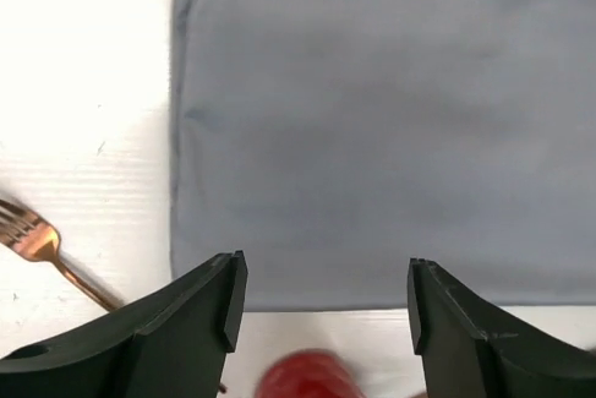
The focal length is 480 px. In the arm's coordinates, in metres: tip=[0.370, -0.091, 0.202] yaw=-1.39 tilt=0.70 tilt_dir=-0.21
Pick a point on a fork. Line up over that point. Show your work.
Fork: at (4, 221)
Where the gripper would land: (251, 175)
Offset right in the image ≈ -0.148 m
Offset up in the image ≈ -0.022 m
Image right, in the arm's axes = (cos(yaw), sin(yaw)) = (cos(-1.39), sin(-1.39)) = (0.180, -0.984)
Image up, in the arm's axes = (-sin(yaw), cos(yaw)) = (0.984, 0.180)
Move = offset right · image right + offset up · image up = -0.148 · (0.180, -0.984) + (-0.022) · (0.984, 0.180) = (-0.048, 0.142) m
Target = tip + move = (0.370, -0.091) + (-0.048, 0.142) = (0.322, 0.051) m
Length of the move = √((-0.048)² + 0.142²) = 0.150 m
Lined up before moving (within 0.02 m)? 0.150 ≥ 0.02, so no
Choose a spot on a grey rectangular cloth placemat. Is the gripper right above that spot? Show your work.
Grey rectangular cloth placemat: at (491, 96)
Where the gripper would land: (251, 175)
Offset right in the image ≈ 0.178 m
Offset up in the image ≈ 0.052 m
Image right, in the arm's axes = (cos(yaw), sin(yaw)) = (cos(-1.39), sin(-1.39)) = (0.180, -0.984)
Image up, in the arm's axes = (-sin(yaw), cos(yaw)) = (0.984, 0.180)
Move = offset right · image right + offset up · image up = 0.178 · (0.180, -0.984) + 0.052 · (0.984, 0.180) = (0.083, -0.166) m
Target = tip + move = (0.370, -0.091) + (0.083, -0.166) = (0.453, -0.257) m
Length of the move = √(0.083² + (-0.166)²) = 0.186 m
Lined up (within 0.02 m)? 0.186 ≥ 0.02, so no
